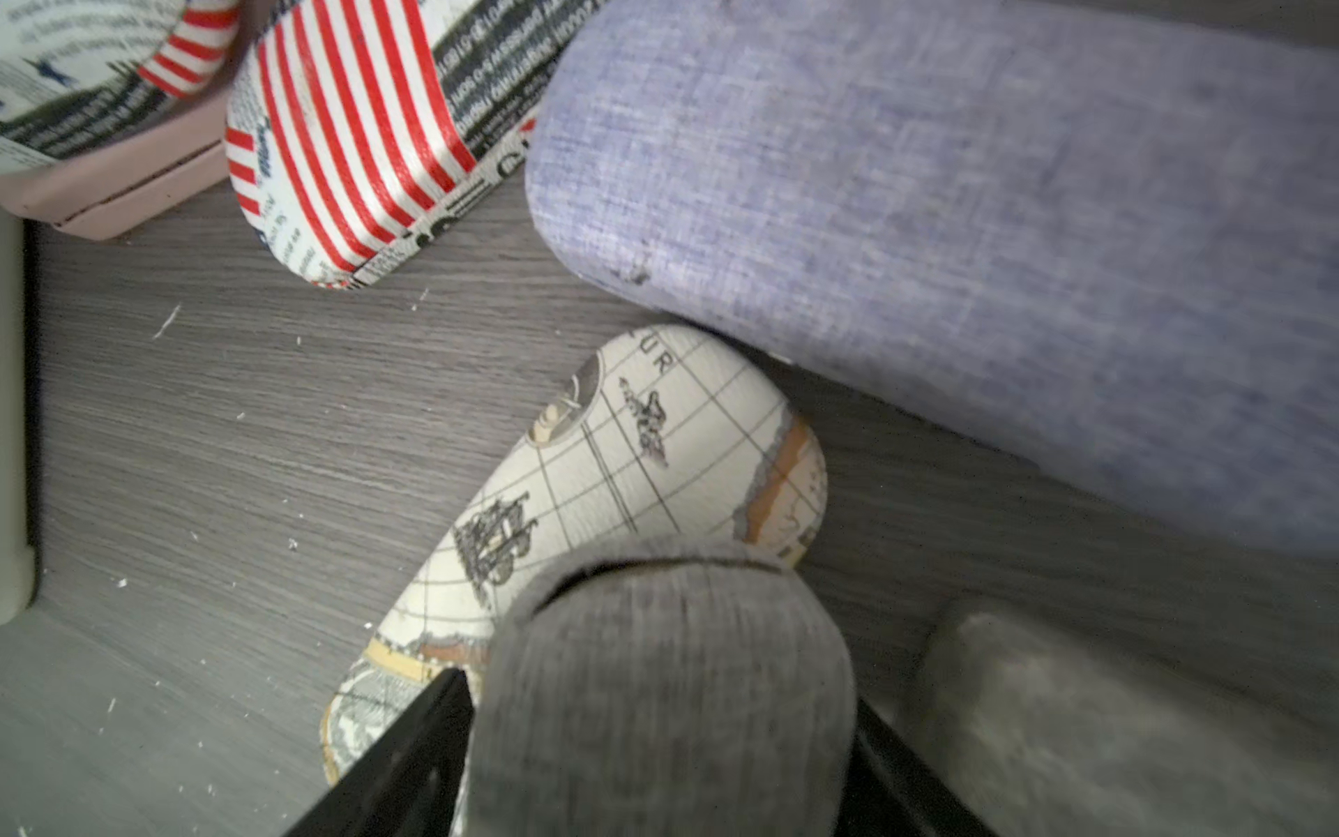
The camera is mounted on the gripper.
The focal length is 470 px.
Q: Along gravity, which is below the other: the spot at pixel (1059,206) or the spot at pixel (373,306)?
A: The spot at pixel (373,306).
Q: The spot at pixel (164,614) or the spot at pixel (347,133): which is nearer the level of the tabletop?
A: The spot at pixel (164,614).
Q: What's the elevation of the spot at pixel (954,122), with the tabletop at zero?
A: Approximately 1.5 inches.
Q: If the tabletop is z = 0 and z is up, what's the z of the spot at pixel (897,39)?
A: Approximately 1.3 inches.
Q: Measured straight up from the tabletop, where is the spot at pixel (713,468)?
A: Approximately 1.4 inches.
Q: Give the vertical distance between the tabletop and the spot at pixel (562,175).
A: Approximately 1.4 inches.
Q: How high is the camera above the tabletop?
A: Approximately 4.6 inches.
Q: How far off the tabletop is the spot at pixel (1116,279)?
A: Approximately 1.5 inches.
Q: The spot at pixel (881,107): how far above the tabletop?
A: Approximately 1.5 inches.
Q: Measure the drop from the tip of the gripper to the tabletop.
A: Approximately 1.2 inches.
